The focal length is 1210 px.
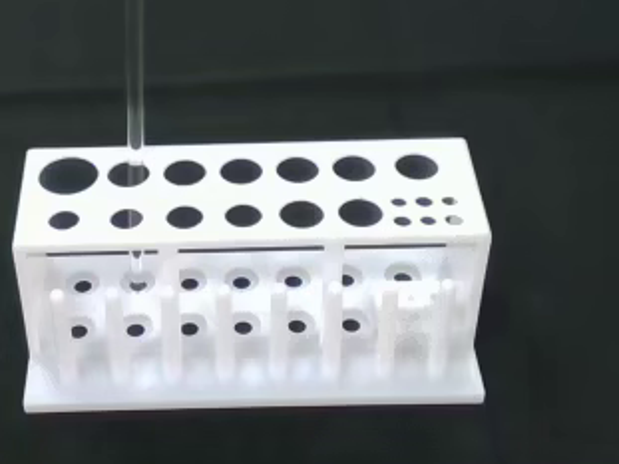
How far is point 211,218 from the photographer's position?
589 millimetres

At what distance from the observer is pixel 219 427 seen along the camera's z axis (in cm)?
60.9

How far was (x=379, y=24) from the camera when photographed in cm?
85.7

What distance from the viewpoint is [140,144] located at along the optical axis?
0.61 meters

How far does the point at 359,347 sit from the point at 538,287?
0.373 ft

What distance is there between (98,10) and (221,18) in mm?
91

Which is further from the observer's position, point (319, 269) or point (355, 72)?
point (355, 72)

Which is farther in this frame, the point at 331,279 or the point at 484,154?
the point at 484,154

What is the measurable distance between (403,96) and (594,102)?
0.12m

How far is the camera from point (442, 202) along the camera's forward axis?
60.5cm

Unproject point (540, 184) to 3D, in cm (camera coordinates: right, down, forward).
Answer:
(13.7, -2.9, 74.5)

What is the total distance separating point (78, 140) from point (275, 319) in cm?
21.5

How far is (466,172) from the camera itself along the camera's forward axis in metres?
0.62

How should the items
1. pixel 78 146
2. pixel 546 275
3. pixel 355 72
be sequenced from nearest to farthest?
pixel 546 275 < pixel 78 146 < pixel 355 72

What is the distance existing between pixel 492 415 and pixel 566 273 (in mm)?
111

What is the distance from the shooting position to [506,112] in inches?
31.22

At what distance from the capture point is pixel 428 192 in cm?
60.9

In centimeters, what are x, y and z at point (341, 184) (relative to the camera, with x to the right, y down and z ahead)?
(1.6, -2.4, 61.0)

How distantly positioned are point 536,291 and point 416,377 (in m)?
0.10

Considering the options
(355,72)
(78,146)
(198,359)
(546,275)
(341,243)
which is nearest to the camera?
(341,243)

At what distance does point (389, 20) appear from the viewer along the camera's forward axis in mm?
862

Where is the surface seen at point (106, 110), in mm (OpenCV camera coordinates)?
(-132, -79, 779)

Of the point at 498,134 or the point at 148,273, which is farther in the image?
the point at 498,134
